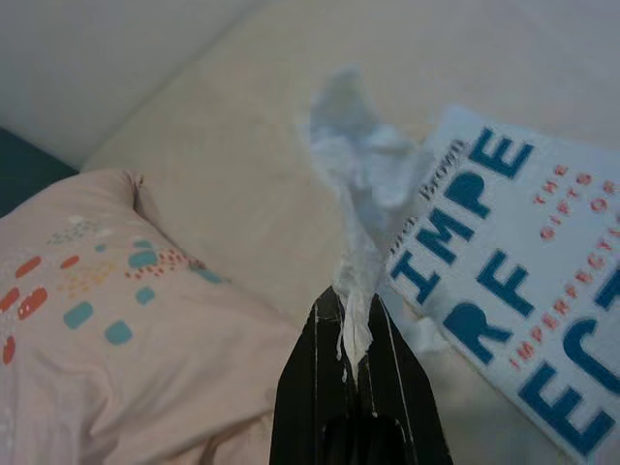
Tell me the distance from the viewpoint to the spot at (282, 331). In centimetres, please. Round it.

31cm

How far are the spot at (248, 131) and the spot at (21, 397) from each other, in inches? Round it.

16in

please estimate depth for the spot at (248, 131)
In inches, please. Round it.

22in

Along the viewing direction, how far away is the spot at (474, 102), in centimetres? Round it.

32cm

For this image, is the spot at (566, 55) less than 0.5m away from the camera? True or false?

true

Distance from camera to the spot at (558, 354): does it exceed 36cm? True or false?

false

